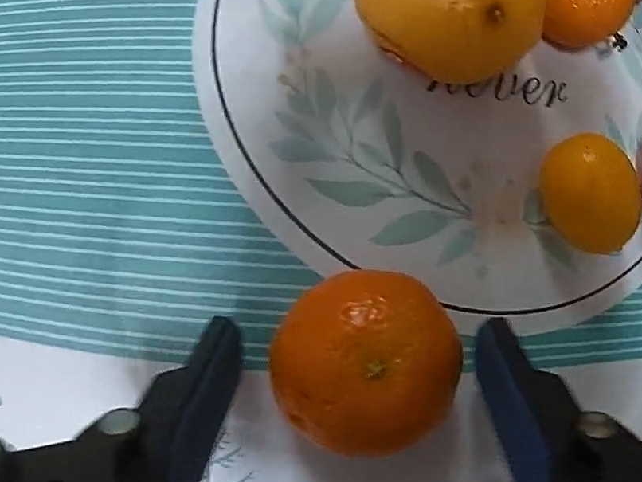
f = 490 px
The physical width of the tangerine @ (365, 353) comes out to 4 centimetres.
Between the white leaf-print plate and the tangerine @ (365, 353), the one lying at greater depth is the white leaf-print plate.
